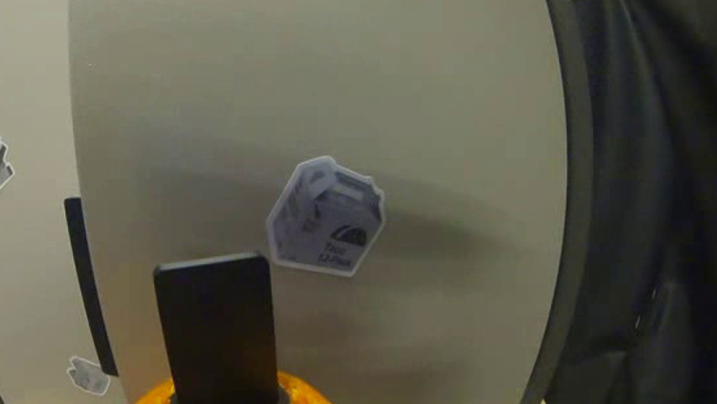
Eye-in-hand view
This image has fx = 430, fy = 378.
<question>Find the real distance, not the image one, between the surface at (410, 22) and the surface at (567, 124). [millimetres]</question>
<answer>Roughly 121 millimetres in a straight line.</answer>
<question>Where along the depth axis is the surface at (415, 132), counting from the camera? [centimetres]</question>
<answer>The depth is 21.0 centimetres.</answer>
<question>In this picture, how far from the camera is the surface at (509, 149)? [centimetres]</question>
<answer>About 23.4 centimetres.</answer>
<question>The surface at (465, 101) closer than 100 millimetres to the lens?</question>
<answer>nope</answer>
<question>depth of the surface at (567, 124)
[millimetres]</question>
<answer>Maybe 239 millimetres.</answer>
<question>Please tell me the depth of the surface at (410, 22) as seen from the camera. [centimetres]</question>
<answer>That's 20.0 centimetres.</answer>
